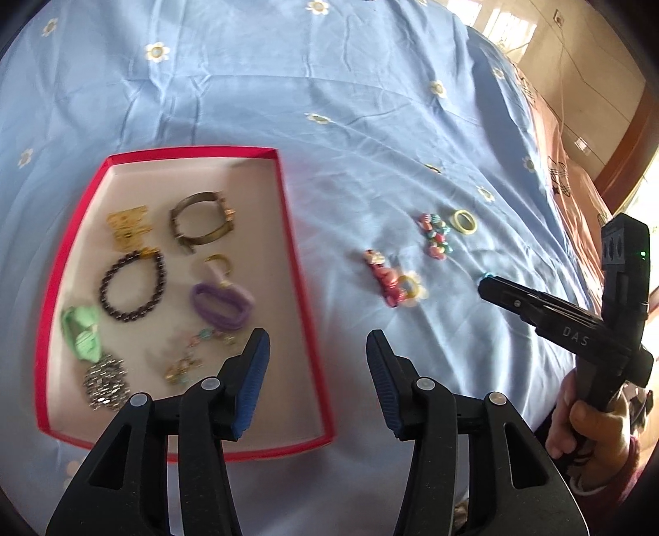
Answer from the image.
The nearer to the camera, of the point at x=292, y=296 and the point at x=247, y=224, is the point at x=292, y=296.
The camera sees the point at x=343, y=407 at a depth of 15.3 cm.
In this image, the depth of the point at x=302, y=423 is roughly 14.5 cm.
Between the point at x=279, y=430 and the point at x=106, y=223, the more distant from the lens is the point at x=106, y=223.
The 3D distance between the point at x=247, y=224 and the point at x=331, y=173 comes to 12.8 cm.
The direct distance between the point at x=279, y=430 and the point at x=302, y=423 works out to 1.6 cm.
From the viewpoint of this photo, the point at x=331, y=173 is 29.0 cm away.
